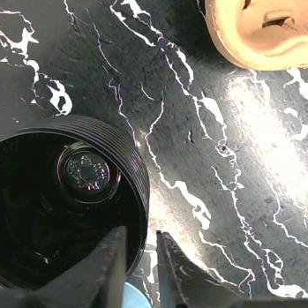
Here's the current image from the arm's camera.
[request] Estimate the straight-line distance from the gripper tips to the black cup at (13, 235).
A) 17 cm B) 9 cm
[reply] B
